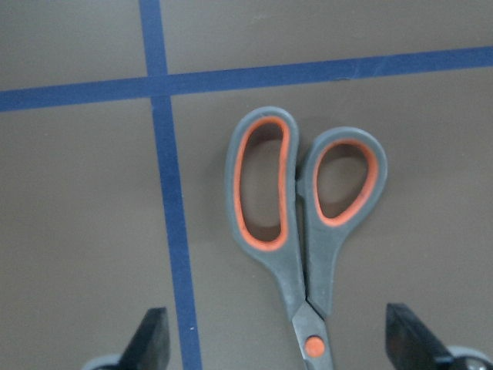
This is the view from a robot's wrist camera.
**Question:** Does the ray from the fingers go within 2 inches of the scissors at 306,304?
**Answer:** Yes

